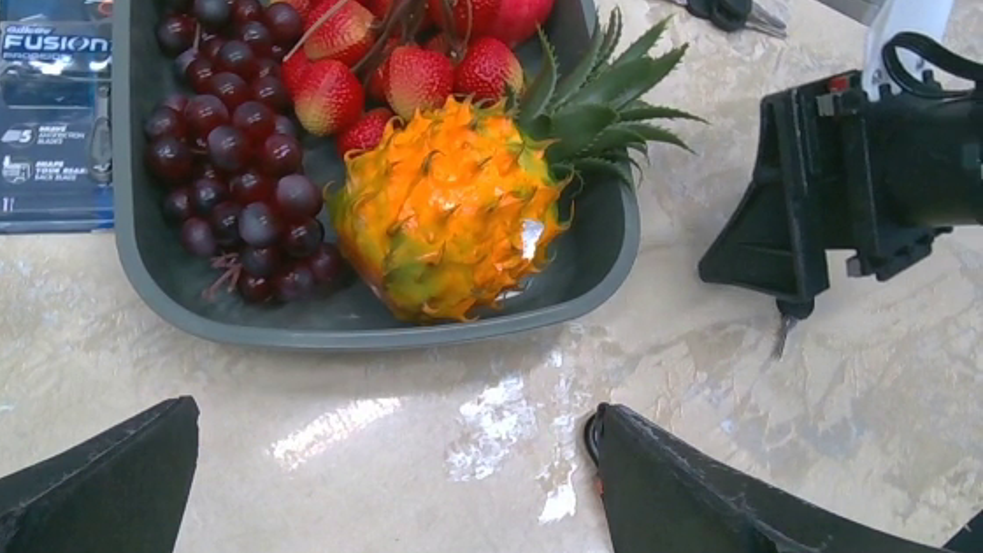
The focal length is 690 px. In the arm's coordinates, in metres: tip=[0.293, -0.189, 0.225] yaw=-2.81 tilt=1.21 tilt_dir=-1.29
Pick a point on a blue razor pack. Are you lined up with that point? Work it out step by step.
Blue razor pack: pixel (44, 171)
Going straight down, the gripper lands at: (356, 502)
Error right in the picture ≈ -0.176 m
Error up in the picture ≈ 0.170 m
Picture right, in the arm's axes = (cos(yaw), sin(yaw)) = (cos(-2.81), sin(-2.81)) = (-0.946, -0.326)
Picture up, in the arm's axes = (-sin(yaw), cos(yaw)) = (0.326, -0.946)
Move = error right × picture right + error up × picture up = -0.176 × (-0.946, -0.326) + 0.170 × (0.326, -0.946) = (0.222, -0.103) m
Target = tip + move = (0.293, -0.189) + (0.222, -0.103) = (0.515, -0.292) m
Length of the move = √(0.222² + (-0.103)²) = 0.245 m
Lined up (within 0.02 m)? 0.245 ≥ 0.02, so no
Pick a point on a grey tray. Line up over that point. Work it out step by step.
Grey tray: pixel (594, 253)
Going straight down, the gripper lands at: (356, 502)
Error right in the picture ≈ 0.121 m
Error up in the picture ≈ 0.128 m
Picture right, in the arm's axes = (cos(yaw), sin(yaw)) = (cos(-2.81), sin(-2.81)) = (-0.946, -0.326)
Picture up, in the arm's axes = (-sin(yaw), cos(yaw)) = (0.326, -0.946)
Move = error right × picture right + error up × picture up = 0.121 × (-0.946, -0.326) + 0.128 × (0.326, -0.946) = (-0.073, -0.161) m
Target = tip + move = (0.293, -0.189) + (-0.073, -0.161) = (0.220, -0.350) m
Length of the move = √((-0.073)² + (-0.161)²) = 0.177 m
Already lined up (within 0.02 m)? 0.177 ≥ 0.02, so no
